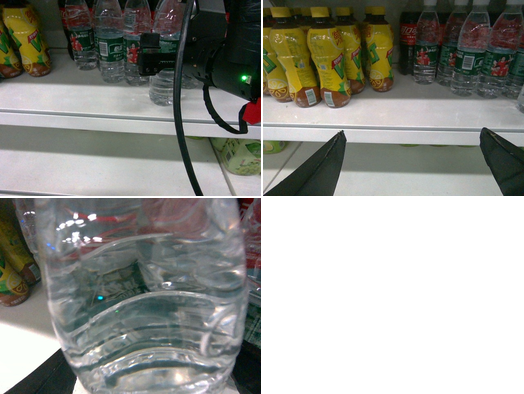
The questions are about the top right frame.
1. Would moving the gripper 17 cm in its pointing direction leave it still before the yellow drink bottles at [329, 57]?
yep
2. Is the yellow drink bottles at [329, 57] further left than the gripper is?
yep
